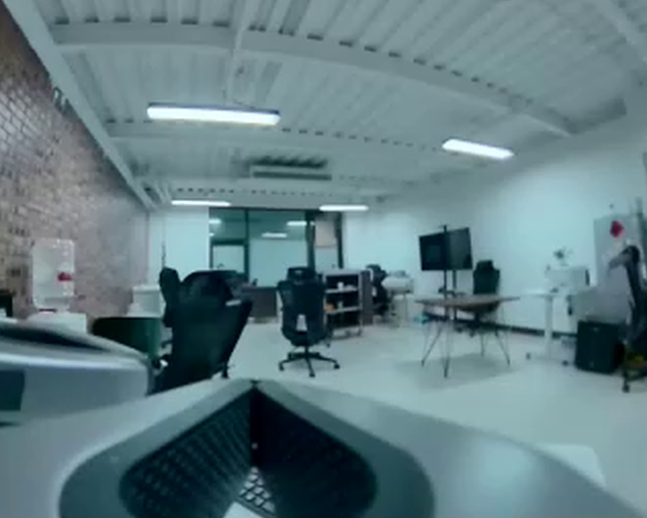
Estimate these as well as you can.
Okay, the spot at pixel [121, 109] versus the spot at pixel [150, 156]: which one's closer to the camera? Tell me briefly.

Looks like the spot at pixel [121, 109].

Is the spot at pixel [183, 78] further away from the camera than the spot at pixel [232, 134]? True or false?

false

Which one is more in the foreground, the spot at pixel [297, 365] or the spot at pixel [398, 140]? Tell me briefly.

Going with the spot at pixel [297, 365].

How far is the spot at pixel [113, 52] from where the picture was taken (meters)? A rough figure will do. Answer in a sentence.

It's roughly 1.8 meters from the lens.

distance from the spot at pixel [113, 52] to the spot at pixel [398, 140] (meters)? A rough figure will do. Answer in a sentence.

I get 3.7 meters.

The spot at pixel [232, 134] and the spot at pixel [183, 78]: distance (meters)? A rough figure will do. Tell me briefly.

Roughly 1.1 meters.

